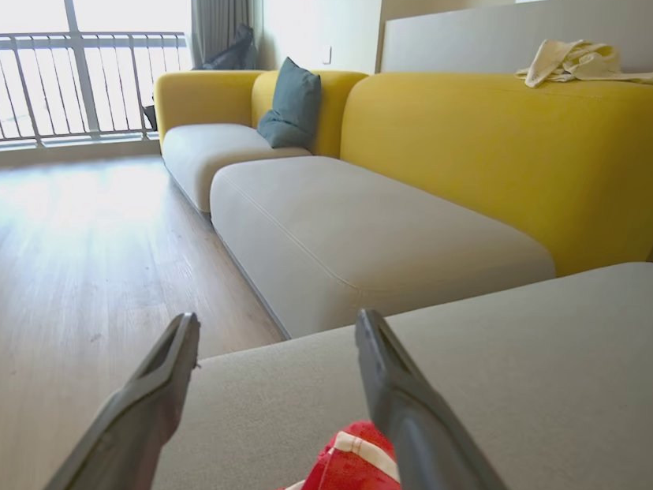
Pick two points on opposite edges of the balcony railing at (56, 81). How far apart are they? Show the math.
Physical span ~ 82.2 cm
Edges: (55, 33), (58, 141)
Apparent span = sqrt((58 - 55)**2 + (141 - 33)**2) = 108 px
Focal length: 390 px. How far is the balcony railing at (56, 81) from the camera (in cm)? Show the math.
Distance from the camera = focal length * physical span / apparent span = 390 * 82.2 / 108 = 296.8 cm
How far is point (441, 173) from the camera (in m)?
1.150
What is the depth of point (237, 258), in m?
1.315
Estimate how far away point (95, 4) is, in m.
2.998
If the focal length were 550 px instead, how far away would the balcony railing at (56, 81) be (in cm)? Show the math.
Distance from the camera = focal length * physical span / apparent span = 550 * 82.2 / 108 = 418.6 cm
